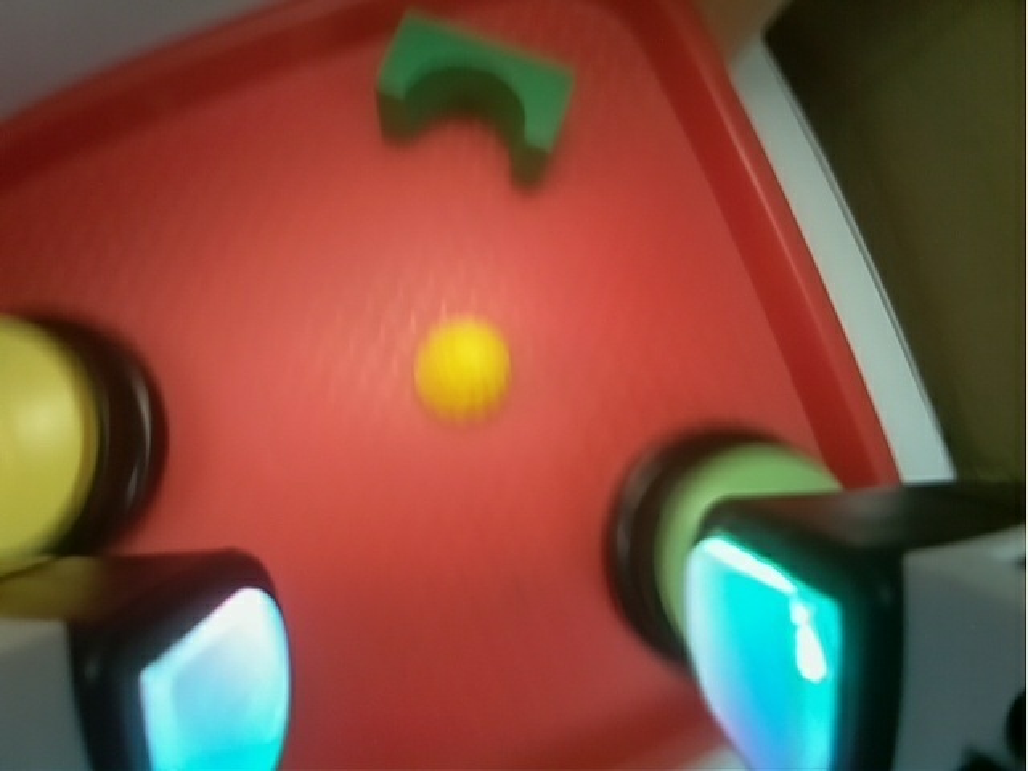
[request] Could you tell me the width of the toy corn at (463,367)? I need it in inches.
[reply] Something like 1.2 in.
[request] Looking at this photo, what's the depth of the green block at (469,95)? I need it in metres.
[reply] 0.182 m, roughly.
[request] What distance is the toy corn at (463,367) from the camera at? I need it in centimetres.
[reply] Its depth is about 16.1 cm.
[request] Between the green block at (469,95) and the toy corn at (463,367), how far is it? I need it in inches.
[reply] About 3.9 in, straight-line.
